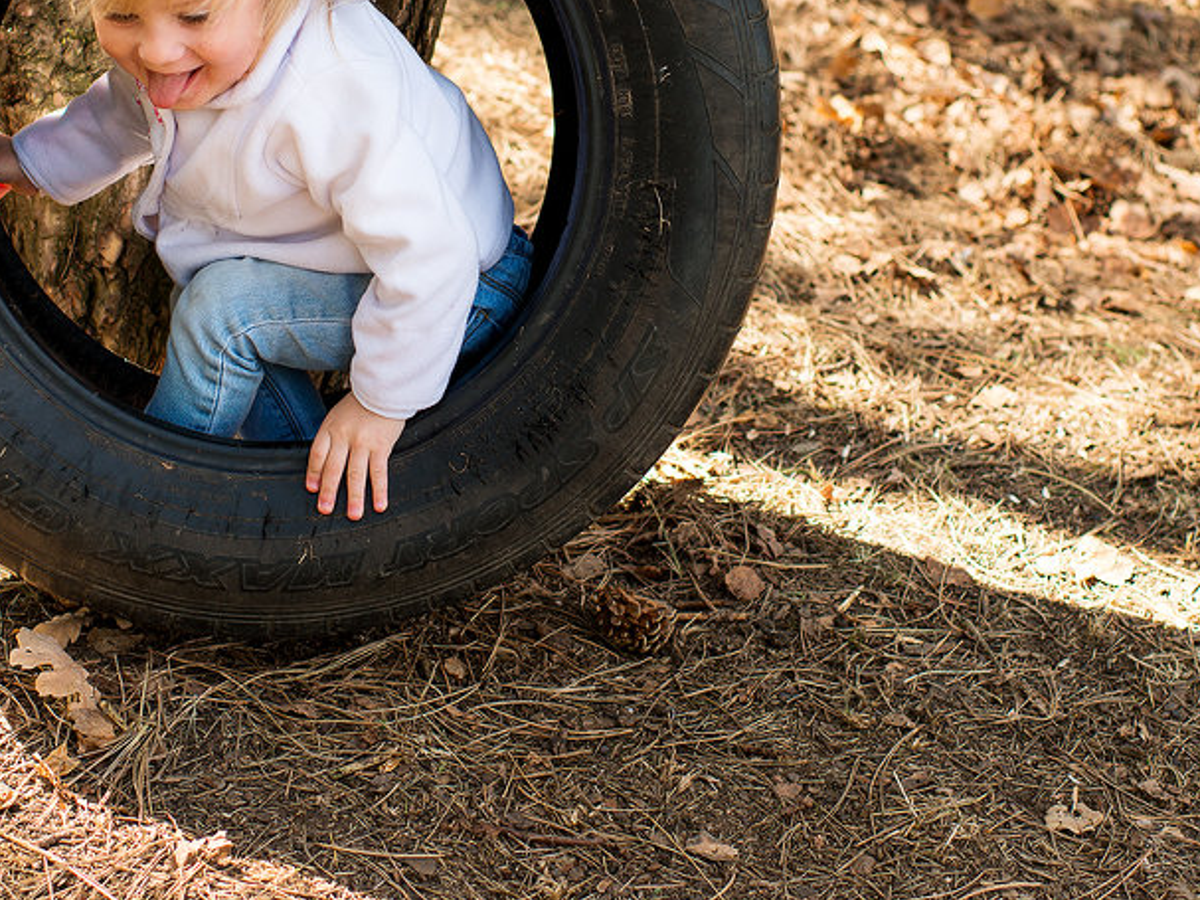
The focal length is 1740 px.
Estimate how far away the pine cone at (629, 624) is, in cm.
303.1
